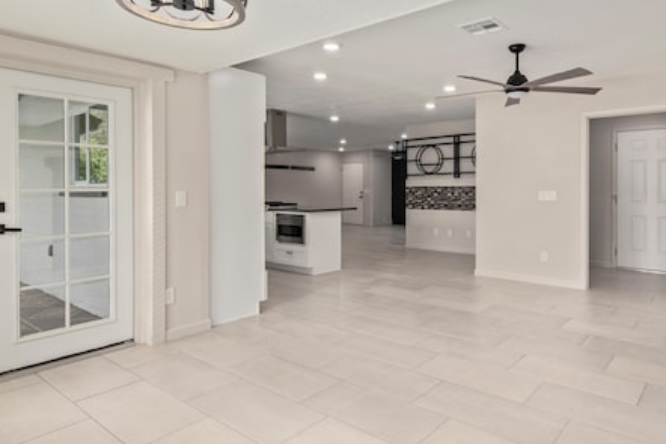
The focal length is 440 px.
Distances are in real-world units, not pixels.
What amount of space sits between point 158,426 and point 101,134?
2.18 m

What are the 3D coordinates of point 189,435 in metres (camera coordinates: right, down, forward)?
(-0.69, 1.04, 2.39)

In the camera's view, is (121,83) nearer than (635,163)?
Yes

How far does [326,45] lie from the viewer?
382 centimetres

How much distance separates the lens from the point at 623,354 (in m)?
3.07

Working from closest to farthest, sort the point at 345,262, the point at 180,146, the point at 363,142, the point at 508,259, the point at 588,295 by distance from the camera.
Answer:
the point at 180,146 → the point at 588,295 → the point at 508,259 → the point at 345,262 → the point at 363,142

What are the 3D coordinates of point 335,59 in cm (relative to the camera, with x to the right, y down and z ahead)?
(4, -159, 425)

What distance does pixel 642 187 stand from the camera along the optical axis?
5.77 m

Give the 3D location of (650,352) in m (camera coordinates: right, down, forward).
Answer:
(2.33, 0.96, 3.08)

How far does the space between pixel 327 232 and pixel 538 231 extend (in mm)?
2931

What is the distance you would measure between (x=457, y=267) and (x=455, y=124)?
115 inches

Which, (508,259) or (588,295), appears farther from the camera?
(508,259)

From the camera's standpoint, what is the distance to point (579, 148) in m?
4.94

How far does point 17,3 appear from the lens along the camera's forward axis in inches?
97.5

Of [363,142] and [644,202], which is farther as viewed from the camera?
[363,142]

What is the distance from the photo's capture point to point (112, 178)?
3.61m

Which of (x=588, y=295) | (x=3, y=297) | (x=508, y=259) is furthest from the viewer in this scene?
(x=508, y=259)

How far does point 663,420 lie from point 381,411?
147 centimetres

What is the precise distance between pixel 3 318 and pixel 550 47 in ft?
14.8

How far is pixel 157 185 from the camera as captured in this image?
145 inches

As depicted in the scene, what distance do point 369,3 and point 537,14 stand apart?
143 cm

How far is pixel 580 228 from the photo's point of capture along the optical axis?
5.00 meters

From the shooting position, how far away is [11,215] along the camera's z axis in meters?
3.21
